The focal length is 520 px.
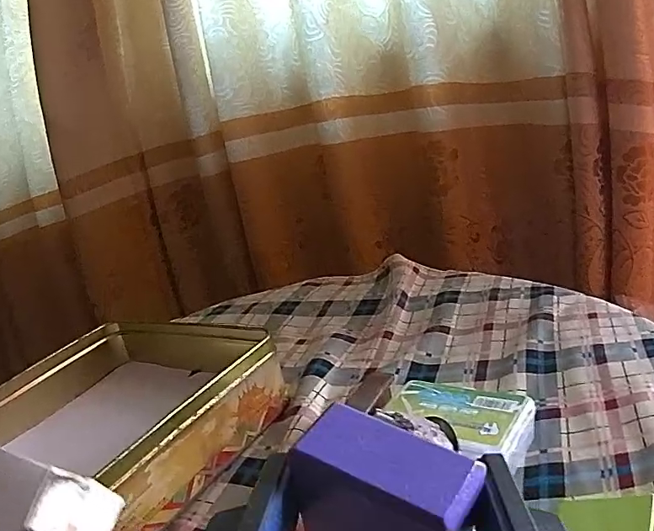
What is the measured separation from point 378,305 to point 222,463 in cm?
22.2

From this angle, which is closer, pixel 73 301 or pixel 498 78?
pixel 498 78

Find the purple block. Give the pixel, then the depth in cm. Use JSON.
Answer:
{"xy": [383, 496], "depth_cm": 9.2}

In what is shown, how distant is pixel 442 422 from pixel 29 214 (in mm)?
1035

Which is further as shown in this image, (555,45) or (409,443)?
(555,45)

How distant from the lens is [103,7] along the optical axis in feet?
2.467

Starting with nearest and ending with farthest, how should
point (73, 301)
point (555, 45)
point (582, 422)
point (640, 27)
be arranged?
point (582, 422) < point (640, 27) < point (555, 45) < point (73, 301)

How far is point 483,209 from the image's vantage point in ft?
2.320

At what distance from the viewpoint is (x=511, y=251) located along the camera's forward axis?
2.367 ft

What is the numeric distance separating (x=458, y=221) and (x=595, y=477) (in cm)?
52.1

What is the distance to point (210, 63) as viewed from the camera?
2.444ft

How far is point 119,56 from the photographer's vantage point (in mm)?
786

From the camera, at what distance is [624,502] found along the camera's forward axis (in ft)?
0.491

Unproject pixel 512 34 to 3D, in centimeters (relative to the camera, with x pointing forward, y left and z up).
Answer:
(64.2, -24.7, 33.3)

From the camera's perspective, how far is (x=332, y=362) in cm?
38.1

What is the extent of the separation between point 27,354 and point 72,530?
122.9 centimetres

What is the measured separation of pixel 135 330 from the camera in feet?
1.422

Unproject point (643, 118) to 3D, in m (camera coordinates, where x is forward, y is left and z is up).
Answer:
(0.532, -0.379, 0.195)
